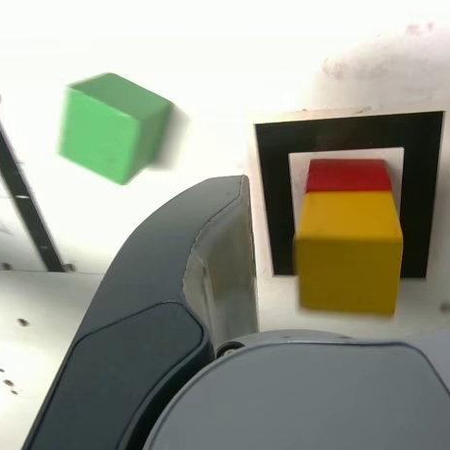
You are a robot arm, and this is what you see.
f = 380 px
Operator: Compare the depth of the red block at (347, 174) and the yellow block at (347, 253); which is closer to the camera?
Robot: the yellow block
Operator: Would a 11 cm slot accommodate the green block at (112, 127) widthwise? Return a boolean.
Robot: true
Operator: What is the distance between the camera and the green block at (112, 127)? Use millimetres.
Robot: roughly 190 mm
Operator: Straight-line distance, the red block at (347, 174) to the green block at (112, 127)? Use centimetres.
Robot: roughly 12.1 cm
